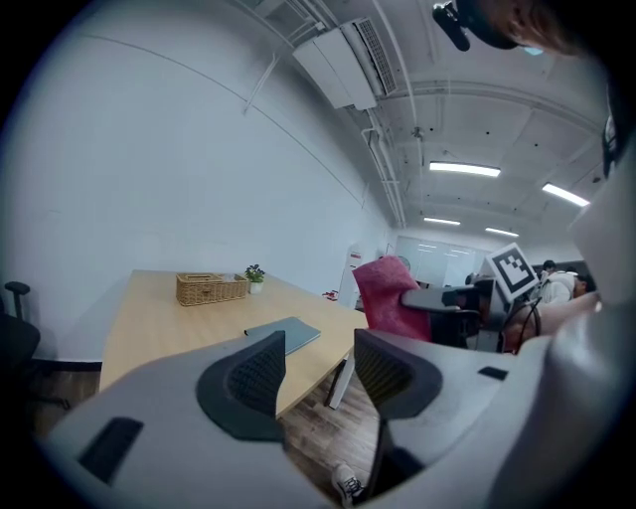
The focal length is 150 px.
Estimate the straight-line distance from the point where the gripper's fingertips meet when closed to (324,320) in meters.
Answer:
0.579

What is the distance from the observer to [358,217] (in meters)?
2.953

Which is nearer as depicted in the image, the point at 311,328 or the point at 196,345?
the point at 196,345

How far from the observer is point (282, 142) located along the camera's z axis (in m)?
1.294

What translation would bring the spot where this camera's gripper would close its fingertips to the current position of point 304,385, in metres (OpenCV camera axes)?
(-0.040, 0.240, 0.163)

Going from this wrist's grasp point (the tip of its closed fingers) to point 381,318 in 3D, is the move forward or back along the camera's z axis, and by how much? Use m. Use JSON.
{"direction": "forward", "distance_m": 0.091}

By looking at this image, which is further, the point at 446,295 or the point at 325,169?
the point at 325,169

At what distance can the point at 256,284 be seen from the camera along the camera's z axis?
30.31 inches

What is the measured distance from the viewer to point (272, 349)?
0.088m

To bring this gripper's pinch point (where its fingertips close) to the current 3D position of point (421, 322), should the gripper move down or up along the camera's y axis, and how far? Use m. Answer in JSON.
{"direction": "down", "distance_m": 0.042}

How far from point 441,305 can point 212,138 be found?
4.808 feet

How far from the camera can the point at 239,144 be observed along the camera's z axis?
0.978 meters

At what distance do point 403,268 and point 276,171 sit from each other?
1.488 m

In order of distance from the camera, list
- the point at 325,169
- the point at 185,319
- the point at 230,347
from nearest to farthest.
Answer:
1. the point at 230,347
2. the point at 185,319
3. the point at 325,169

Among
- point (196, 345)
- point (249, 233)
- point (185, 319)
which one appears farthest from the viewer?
point (249, 233)

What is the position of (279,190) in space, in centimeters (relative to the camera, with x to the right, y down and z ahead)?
(-38.6, -63.9, 138.9)

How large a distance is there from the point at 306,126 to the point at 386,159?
4.927 feet

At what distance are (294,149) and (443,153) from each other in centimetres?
330.8

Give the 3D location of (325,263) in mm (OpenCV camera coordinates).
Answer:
(101, 139, 2228)

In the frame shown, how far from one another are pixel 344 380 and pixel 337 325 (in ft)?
1.714

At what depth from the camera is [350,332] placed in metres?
0.568

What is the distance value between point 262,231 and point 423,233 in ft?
18.030

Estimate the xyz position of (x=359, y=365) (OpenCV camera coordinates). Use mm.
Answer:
(31, 86, 98)

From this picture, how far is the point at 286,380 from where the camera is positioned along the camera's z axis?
276 mm

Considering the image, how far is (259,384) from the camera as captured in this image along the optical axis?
7.1 centimetres

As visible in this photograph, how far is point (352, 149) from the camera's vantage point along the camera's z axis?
243.0cm

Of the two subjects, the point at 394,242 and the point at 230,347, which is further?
the point at 394,242
